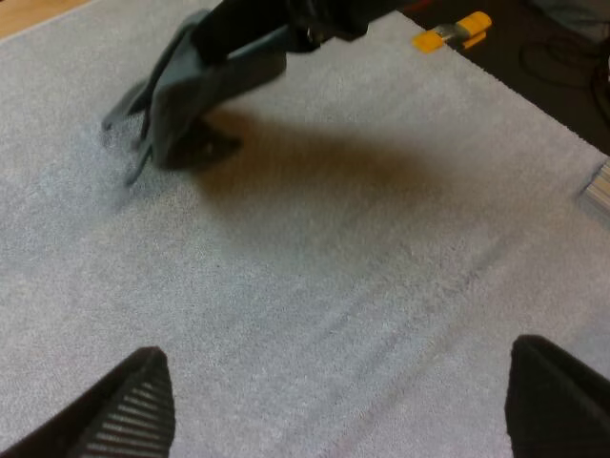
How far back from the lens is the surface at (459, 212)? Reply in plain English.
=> Measured from the camera, the surface at (459, 212) is 56.6 cm away.
